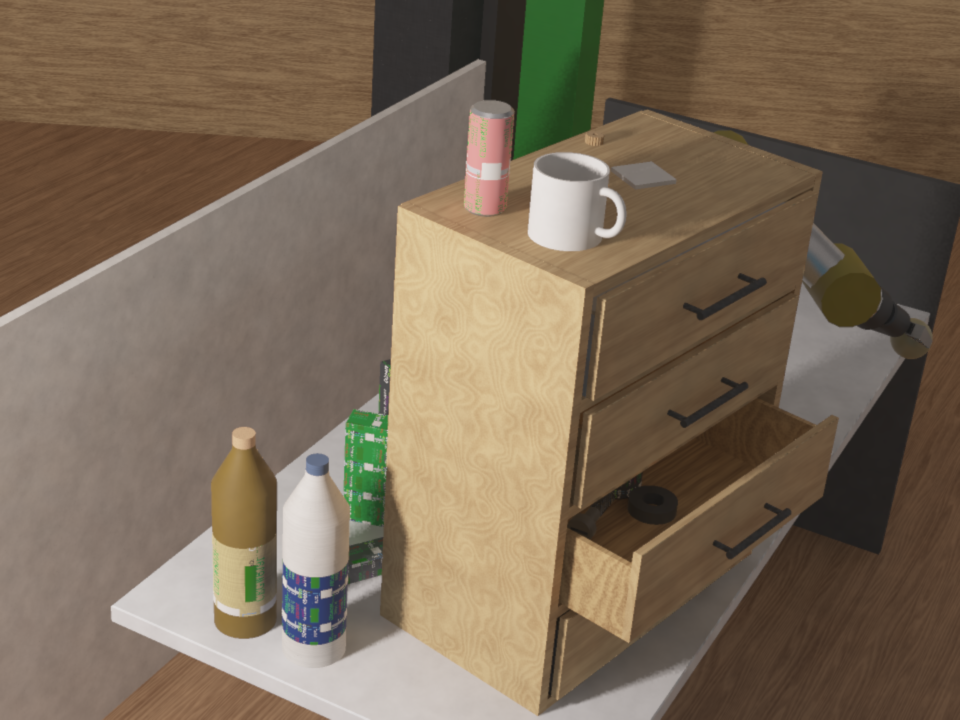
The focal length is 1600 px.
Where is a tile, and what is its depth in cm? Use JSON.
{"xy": [643, 175], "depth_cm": 209.4}
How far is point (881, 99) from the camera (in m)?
5.291
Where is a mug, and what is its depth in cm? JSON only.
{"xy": [571, 202], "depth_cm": 186.3}
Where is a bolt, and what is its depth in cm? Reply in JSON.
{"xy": [590, 517], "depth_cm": 216.6}
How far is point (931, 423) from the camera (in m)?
4.037
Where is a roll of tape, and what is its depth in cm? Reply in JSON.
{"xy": [650, 511], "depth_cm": 221.7}
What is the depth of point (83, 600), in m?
2.757
